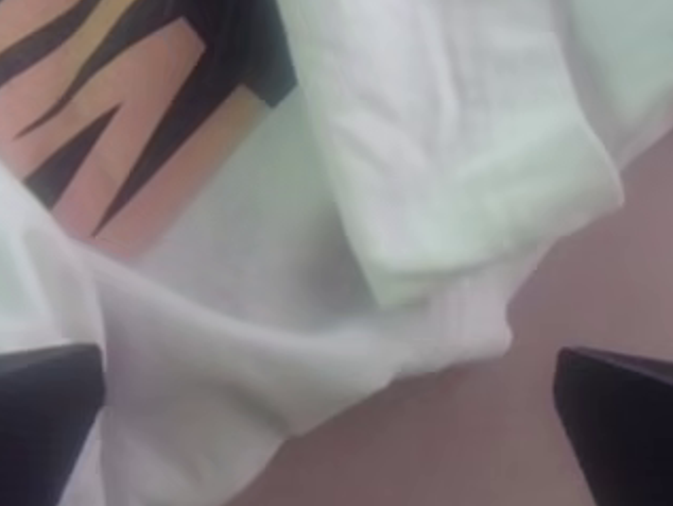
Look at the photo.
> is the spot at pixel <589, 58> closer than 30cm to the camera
yep
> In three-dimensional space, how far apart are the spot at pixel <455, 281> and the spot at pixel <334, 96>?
~5.4cm
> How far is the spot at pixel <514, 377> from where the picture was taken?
~20.7cm
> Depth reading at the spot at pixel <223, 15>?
~21.3cm
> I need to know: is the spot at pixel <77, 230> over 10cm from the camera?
yep
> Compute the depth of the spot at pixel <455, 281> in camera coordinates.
~17.6cm
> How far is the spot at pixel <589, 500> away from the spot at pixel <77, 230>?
~17.4cm
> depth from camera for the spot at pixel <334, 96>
~17.5cm
